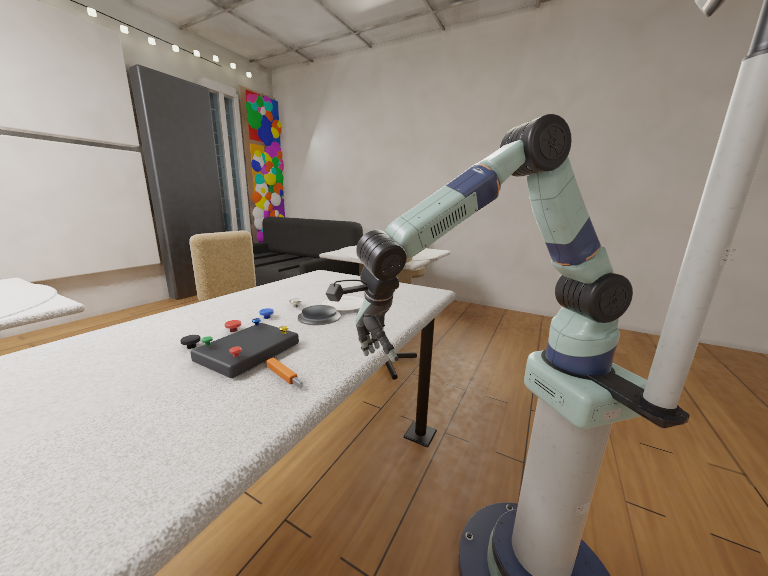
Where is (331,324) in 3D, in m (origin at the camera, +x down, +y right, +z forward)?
(0.123, -0.176, 1.023)

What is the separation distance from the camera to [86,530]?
0.378 metres

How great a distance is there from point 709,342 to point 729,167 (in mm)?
3411

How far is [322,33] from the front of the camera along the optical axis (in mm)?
3410

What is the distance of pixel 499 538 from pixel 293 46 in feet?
15.986

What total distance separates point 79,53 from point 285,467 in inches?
147.94

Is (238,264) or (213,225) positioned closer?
(238,264)

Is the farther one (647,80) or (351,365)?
(647,80)

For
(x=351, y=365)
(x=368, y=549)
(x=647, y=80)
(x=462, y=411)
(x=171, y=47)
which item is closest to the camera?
(x=351, y=365)

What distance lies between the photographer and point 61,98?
2.557m

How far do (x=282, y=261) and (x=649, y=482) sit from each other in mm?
3401

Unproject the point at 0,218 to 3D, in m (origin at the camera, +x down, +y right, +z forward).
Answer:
(-0.541, -2.983, 2.371)

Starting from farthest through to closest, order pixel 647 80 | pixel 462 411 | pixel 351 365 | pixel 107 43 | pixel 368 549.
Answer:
pixel 107 43, pixel 647 80, pixel 462 411, pixel 368 549, pixel 351 365

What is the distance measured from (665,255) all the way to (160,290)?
525.3 cm

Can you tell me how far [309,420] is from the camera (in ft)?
1.945

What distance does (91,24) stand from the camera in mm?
2646

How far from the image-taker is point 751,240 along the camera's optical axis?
2.508 meters

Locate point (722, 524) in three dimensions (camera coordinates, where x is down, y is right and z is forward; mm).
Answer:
(924, 1322, 1191)

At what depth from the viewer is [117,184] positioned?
2966mm

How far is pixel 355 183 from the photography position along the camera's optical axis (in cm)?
416.0

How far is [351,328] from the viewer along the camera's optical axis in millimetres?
995

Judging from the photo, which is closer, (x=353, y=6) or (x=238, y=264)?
(x=238, y=264)

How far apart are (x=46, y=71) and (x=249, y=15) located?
1.820 meters
